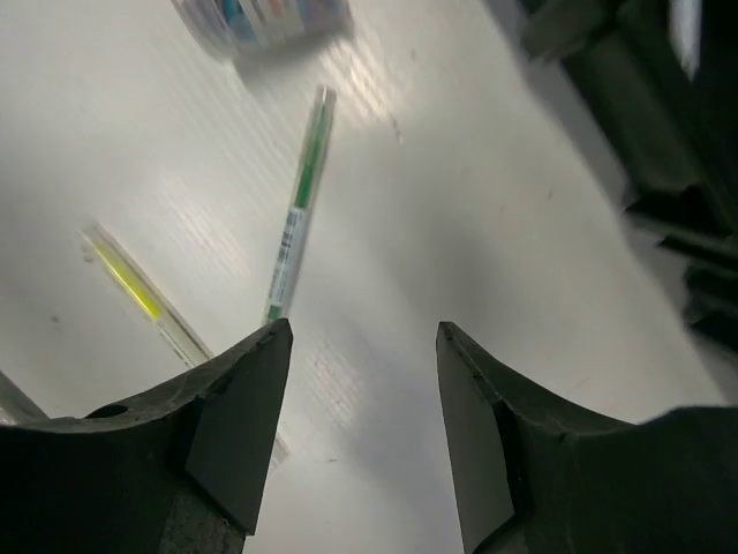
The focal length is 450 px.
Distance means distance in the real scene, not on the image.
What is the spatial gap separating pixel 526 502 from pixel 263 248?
0.179m

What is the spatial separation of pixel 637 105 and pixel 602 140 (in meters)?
0.060

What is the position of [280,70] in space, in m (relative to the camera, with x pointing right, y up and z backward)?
(-0.043, 0.089, -0.197)

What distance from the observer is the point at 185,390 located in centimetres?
8.8

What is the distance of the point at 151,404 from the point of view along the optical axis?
8.0 centimetres

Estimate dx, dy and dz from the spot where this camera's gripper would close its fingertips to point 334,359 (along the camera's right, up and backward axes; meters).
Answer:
(-0.017, -0.025, -0.083)

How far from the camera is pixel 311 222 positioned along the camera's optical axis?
0.214 m

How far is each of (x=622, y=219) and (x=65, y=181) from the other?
0.263m

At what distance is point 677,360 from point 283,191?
21.6 centimetres

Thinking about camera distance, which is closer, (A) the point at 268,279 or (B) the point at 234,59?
(B) the point at 234,59

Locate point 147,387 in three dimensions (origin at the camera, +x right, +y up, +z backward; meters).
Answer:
(-0.123, -0.060, -0.238)

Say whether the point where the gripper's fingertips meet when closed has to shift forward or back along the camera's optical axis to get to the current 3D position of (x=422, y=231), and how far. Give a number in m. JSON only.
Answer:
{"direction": "forward", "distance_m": 0.066}

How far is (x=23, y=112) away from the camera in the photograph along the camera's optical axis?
0.664 feet

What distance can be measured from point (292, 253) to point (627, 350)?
6.94 inches

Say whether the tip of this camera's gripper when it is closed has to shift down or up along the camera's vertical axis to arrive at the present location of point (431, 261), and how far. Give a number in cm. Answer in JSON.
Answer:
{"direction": "up", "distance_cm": 2.5}

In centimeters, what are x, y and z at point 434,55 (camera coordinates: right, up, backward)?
(2.4, 9.4, -19.5)

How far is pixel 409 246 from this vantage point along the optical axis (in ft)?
0.710

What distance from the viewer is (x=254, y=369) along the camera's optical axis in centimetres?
11.0

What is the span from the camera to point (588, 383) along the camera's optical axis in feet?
0.771

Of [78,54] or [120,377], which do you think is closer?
[78,54]

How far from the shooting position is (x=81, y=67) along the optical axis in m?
0.197

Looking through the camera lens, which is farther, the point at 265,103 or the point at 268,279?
the point at 268,279

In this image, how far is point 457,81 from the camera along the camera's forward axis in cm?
19.7

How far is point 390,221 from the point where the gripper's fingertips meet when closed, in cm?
7.9

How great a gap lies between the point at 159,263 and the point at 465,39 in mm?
175
